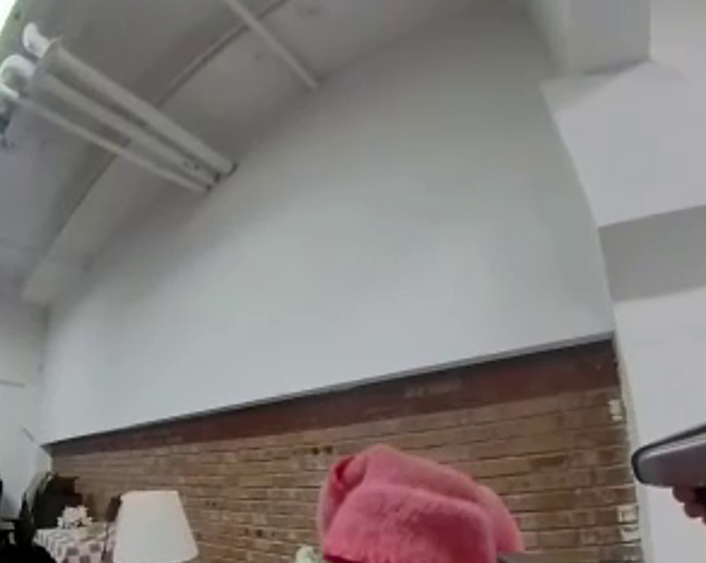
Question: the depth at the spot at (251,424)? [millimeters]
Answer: 1561 millimeters.

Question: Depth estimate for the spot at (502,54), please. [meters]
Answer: 1.349 meters.

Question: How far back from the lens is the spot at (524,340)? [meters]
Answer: 0.906 meters.

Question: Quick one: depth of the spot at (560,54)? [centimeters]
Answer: 104.3 centimeters.

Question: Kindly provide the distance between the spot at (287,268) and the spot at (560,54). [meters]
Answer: 1.262 meters.

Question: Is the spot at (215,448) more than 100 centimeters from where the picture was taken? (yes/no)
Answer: Yes.

